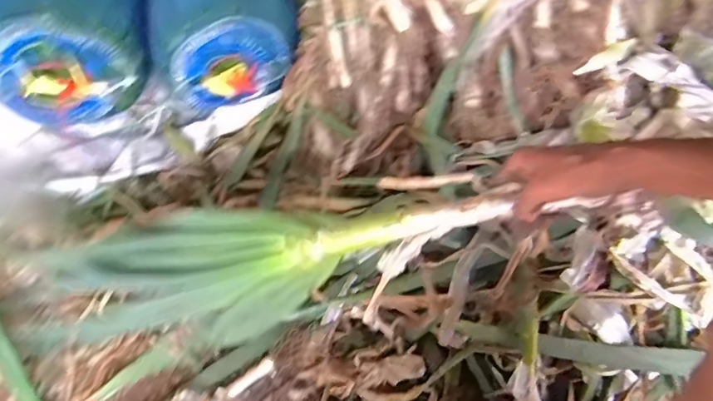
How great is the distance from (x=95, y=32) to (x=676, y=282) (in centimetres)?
97.5

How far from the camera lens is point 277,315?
59.5cm

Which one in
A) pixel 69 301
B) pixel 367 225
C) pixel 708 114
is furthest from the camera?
pixel 69 301

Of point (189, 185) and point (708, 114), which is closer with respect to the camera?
point (708, 114)

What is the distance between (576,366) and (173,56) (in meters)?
0.812

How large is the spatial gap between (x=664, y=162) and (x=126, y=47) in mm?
851

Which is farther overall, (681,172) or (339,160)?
(339,160)

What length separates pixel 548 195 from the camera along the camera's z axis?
0.470 meters

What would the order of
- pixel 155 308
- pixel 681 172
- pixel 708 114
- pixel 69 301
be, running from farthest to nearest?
pixel 69 301, pixel 708 114, pixel 155 308, pixel 681 172

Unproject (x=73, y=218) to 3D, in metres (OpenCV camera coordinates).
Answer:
(-0.484, 0.031, 0.873)

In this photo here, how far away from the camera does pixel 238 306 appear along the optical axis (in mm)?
595

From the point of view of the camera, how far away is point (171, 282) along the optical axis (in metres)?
0.624

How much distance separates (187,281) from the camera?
619 mm

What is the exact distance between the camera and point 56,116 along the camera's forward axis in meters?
0.917

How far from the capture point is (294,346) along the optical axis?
781mm

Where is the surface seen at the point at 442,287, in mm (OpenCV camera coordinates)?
(129, 131, 766)

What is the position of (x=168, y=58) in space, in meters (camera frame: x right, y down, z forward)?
(-0.337, -0.254, 0.913)

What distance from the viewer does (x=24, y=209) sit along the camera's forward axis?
852mm

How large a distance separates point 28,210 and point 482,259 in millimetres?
742

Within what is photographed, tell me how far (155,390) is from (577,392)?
616mm

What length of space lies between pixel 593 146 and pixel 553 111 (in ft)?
1.290

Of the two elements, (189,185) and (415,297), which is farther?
(189,185)

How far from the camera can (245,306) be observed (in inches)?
23.41
